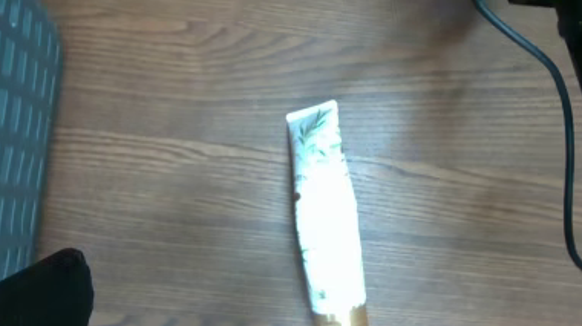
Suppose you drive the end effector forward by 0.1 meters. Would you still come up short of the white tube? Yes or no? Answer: Yes
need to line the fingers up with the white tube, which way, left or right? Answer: It's left for the white tube.
